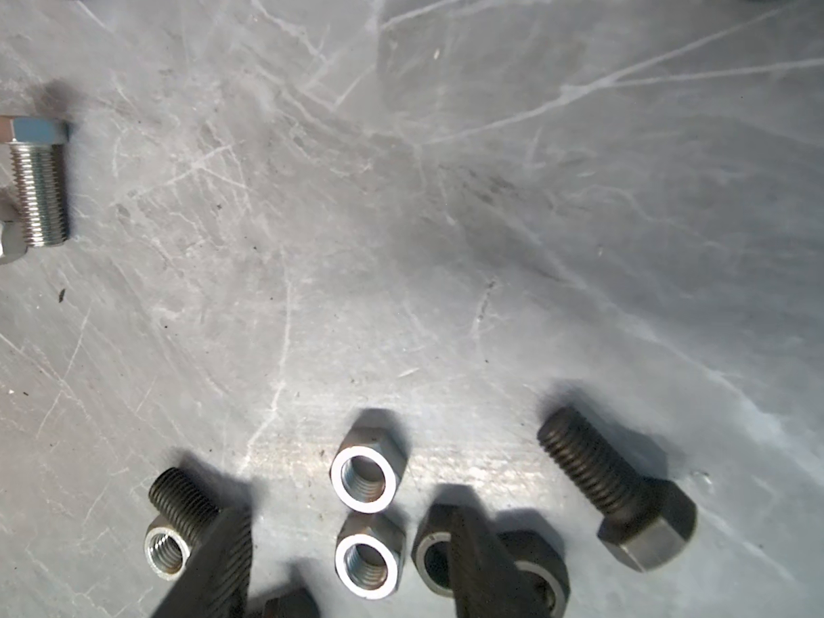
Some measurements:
Operator: Working leftmost-first in the camera view, which should be grasped before the other, the black bolt at (177,497) or the matching nut at (367,466)?
(a) the matching nut
(b) the black bolt
Robot: (b)
Operator: Seen by the camera, which item is not farther left, the black bolt at (177,497) or the matching nut at (367,466)?
(a) the black bolt
(b) the matching nut
Robot: (b)
